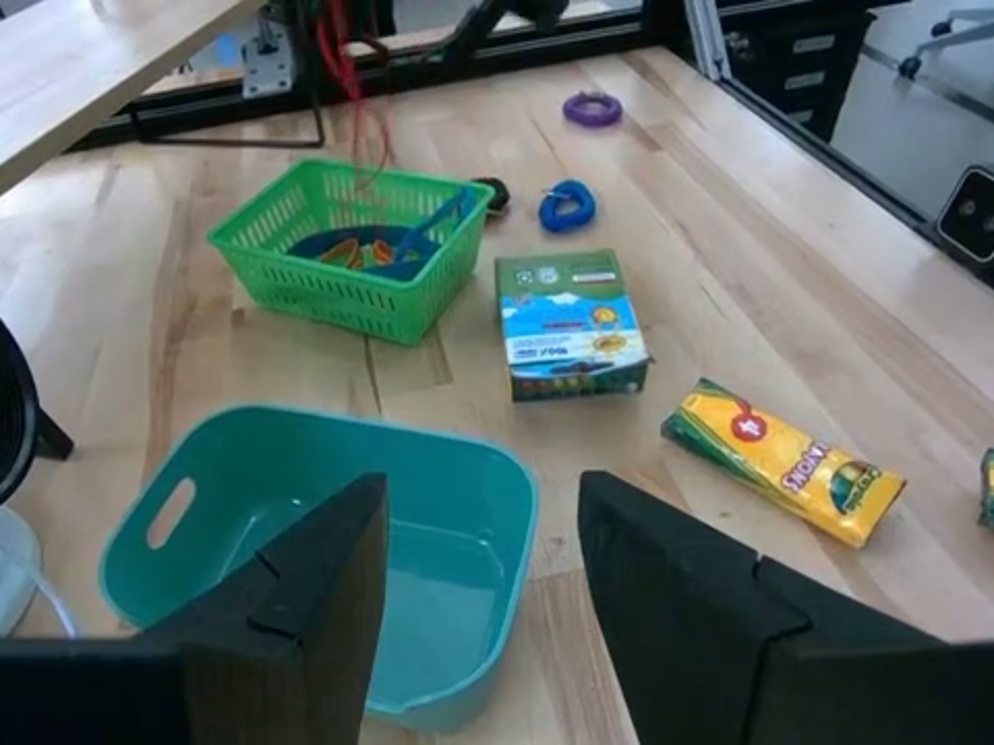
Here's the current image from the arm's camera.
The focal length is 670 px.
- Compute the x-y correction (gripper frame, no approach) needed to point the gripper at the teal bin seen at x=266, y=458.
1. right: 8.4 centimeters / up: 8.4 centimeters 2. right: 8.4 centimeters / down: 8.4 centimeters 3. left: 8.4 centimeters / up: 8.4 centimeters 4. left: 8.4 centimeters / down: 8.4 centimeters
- 4
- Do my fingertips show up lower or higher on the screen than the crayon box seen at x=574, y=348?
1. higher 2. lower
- 2
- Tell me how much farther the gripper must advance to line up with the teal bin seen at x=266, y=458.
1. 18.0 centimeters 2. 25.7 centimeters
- 1
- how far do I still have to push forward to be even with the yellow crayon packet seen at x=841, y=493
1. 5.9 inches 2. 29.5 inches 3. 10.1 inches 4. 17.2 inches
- 1
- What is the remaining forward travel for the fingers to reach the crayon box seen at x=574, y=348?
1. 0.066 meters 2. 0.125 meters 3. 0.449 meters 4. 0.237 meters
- 4
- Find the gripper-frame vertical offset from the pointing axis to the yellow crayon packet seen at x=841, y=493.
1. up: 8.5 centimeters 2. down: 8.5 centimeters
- 2
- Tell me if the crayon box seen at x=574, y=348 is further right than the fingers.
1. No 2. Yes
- 2
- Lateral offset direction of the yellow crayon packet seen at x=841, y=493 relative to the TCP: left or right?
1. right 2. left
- 1
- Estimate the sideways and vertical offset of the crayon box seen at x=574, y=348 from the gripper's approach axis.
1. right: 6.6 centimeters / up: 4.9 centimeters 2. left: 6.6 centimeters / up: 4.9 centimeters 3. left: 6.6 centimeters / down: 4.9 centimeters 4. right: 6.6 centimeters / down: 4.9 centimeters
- 4
